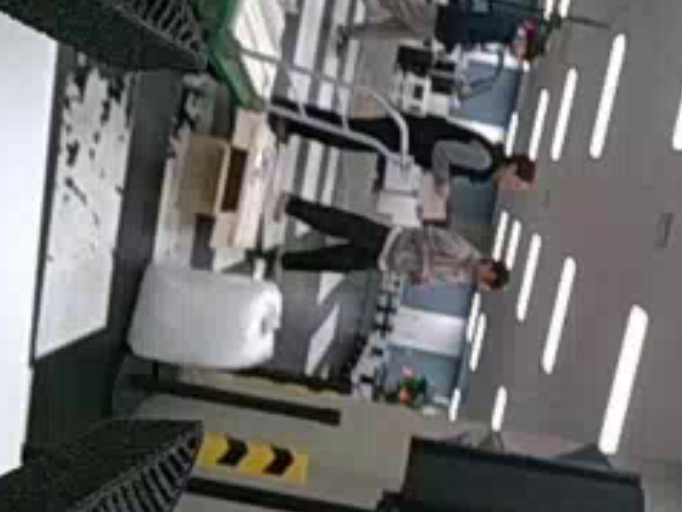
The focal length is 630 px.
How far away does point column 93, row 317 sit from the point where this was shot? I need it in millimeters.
2351 mm.
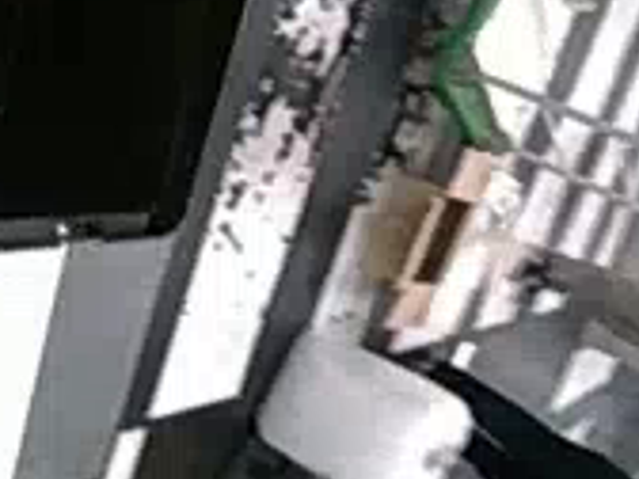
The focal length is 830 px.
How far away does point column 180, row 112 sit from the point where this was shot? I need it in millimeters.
386 mm.
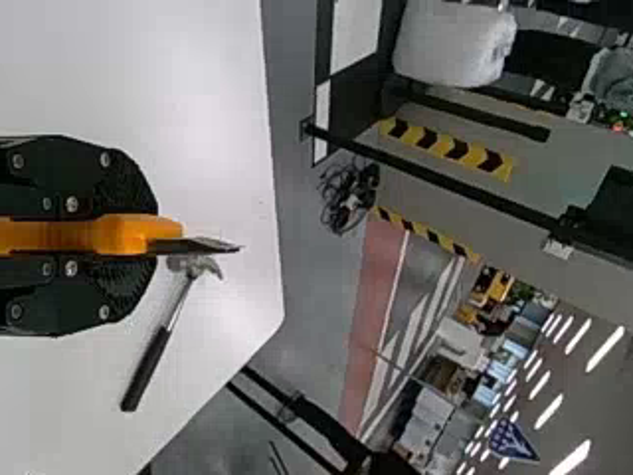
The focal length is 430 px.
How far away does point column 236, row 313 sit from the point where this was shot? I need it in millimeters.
733 mm.
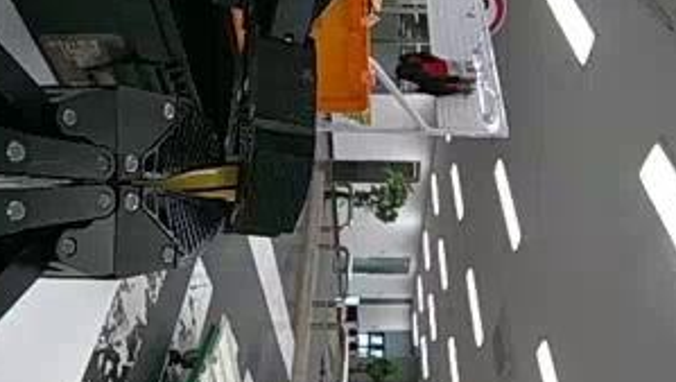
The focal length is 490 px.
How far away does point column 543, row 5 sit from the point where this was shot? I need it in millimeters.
4799 mm.
